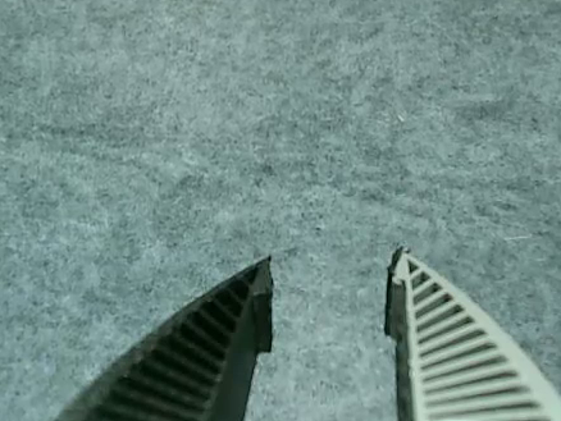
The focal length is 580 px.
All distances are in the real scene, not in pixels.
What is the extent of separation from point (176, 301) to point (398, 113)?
0.291ft

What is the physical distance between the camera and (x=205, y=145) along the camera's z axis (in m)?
0.183

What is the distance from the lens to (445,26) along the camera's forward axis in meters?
0.185

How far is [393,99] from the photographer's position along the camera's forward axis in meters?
0.180

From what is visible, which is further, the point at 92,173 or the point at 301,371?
the point at 92,173

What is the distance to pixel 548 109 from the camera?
175 mm

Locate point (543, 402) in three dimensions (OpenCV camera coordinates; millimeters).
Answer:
(37, 27, 82)

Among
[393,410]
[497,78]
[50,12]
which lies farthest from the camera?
[50,12]

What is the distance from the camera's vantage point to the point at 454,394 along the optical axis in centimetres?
8.5

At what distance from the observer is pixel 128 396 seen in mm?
91

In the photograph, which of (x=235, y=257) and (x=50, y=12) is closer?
(x=235, y=257)

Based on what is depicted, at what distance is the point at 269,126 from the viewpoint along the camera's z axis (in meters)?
0.182

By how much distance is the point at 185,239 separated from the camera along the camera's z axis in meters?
0.176

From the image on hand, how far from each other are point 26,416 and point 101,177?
72mm

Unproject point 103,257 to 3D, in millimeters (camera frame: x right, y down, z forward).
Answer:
(-53, 14, 177)

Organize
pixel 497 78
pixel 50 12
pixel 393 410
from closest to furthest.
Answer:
pixel 393 410
pixel 497 78
pixel 50 12

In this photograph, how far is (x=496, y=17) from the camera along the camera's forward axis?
0.603ft

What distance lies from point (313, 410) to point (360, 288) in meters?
0.036

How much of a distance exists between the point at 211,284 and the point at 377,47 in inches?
3.60

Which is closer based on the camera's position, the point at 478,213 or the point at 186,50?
the point at 478,213

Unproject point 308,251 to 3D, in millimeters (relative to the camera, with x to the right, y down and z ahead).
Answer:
(8, 12, 172)

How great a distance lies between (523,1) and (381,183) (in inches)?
3.06
